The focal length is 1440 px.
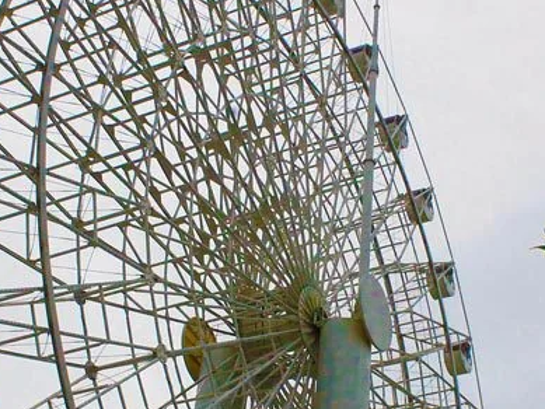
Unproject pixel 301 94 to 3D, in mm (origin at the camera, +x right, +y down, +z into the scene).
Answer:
(510, -1891, 25048)

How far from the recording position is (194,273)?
21.3 metres

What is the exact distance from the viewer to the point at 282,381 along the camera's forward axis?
22.3 metres

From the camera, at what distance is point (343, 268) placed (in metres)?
24.7

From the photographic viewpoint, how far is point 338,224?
82.7ft

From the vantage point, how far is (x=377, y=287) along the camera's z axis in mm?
23621

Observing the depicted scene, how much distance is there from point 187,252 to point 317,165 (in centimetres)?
439

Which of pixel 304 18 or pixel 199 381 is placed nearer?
pixel 199 381

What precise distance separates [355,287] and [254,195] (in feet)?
8.49

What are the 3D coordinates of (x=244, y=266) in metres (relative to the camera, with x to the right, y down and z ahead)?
(-0.44, 0.97, 22.48)

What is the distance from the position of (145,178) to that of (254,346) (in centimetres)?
366

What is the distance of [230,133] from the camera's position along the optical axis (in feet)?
74.4

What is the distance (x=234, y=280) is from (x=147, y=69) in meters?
3.54

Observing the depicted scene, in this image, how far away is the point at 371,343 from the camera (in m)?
22.8

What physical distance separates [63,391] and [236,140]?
25.0 feet

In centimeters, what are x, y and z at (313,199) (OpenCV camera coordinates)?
(69, -8, 2449)

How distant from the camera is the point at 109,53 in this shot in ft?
68.6

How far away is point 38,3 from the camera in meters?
20.0

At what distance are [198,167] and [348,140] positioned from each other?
17.0ft

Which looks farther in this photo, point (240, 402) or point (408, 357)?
point (408, 357)
